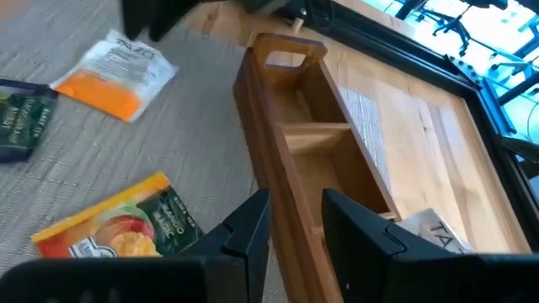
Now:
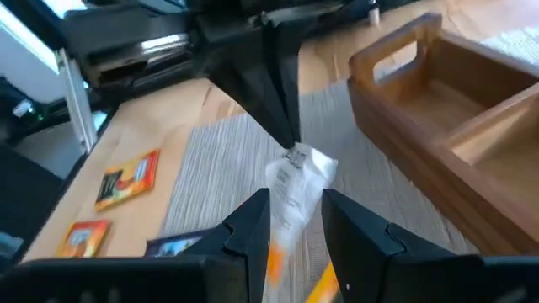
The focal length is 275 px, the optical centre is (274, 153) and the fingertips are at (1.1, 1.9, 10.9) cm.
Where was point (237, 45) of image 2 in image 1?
out of view
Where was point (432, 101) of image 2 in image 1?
[291, 101]
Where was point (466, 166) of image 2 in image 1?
[287, 149]
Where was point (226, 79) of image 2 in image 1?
out of view
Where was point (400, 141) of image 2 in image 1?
[258, 113]
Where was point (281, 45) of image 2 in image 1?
out of view
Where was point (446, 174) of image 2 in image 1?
[272, 148]
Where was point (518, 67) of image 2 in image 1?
[343, 112]
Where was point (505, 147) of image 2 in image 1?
[311, 153]
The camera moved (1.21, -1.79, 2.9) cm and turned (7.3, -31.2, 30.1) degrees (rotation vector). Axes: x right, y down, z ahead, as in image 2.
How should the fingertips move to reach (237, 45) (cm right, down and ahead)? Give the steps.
Same point in image 1: out of view, so can't triangulate
Depth ≈ 14.7 cm
Right of the camera = (x - centre x) · depth / focal length = (237 - 274) · 14.7 / 275 = -2.0 cm
Down from the camera = (y - centre y) · depth / focal length = (45 - 153) · 14.7 / 275 = -5.8 cm
From the fingertips = (right, down, depth) - fingertips = (-2.0, -5.8, 14.7) - (1.1, 1.9, 10.9) = (-3.1, -7.7, 3.8) cm
Would closing now pinch that exact spot? no
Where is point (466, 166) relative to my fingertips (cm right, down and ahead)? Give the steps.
Same point in image 1: (287, 149)
Lens distortion: small
With the camera's turn undone = (287, 149) rotated by (-7.3, 31.2, -30.1) degrees = (456, 134)
Shift in y = 134 - 166 = -32 px
Pixels from centre = 134 - 153 = -19 px
Depth = (focal length · move down - pixels from centre · move ahead) / shift = (275 · (-1.79) - (-19) · 2.9) / (-32) = (-492.25 - (-55.1)) / (-32) = -437.15 / (-32) = 13.7 cm
Right of the camera = (x - centre x) · depth / focal length = (466 - 274) · 13.7 / 275 = 9.6 cm
Down from the camera = (y - centre y) · depth / focal length = (166 - 153) · 13.7 / 275 = 0.6 cm
From the fingertips = (right, down, depth) - fingertips = (9.6, 0.6, 13.7) - (1.1, 1.9, 10.9) = (8.5, -1.3, 2.8) cm
Would closing now pinch that exact spot? no
